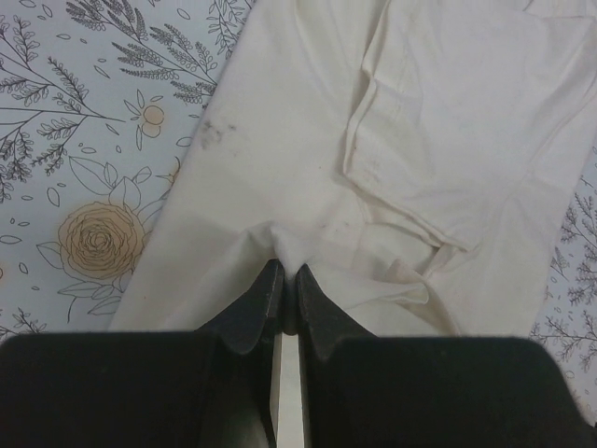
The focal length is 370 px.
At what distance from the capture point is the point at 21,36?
17.9 cm

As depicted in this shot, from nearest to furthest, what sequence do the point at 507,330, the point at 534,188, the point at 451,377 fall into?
the point at 451,377 < the point at 507,330 < the point at 534,188

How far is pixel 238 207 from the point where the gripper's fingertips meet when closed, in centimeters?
6.9

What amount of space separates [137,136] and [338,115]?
11.9cm

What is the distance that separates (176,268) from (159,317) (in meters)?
0.03

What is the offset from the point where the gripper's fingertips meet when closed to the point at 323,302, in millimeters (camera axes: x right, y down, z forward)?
(10, 2, -51)

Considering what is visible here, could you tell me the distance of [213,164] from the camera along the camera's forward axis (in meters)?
0.20

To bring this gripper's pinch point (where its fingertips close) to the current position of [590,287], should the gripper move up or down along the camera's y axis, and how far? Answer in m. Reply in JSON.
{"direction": "down", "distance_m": 0.031}

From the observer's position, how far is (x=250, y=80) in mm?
213

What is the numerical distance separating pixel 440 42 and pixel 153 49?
194 mm

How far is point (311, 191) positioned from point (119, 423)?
0.19m

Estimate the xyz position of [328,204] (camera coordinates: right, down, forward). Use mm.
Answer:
(22, -13, 217)

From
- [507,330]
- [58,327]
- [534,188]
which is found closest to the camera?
[58,327]

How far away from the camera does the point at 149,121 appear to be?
195 mm

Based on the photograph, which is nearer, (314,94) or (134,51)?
(134,51)

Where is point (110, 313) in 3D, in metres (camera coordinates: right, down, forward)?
(-0.092, 0.044, 0.185)

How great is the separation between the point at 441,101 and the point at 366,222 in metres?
0.11

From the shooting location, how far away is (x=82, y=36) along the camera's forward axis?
0.614 feet

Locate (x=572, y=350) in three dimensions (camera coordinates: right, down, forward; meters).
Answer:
(0.218, 0.095, 0.280)

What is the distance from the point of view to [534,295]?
26.1 cm

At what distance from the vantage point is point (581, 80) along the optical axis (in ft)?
0.98

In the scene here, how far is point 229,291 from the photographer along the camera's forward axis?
17.4 centimetres

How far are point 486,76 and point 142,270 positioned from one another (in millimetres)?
271

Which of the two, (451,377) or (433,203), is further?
(433,203)

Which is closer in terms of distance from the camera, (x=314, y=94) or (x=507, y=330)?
(x=314, y=94)

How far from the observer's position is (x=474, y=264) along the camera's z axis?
245 mm

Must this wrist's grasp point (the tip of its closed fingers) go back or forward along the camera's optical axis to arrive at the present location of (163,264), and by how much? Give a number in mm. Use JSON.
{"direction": "forward", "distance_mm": 43}
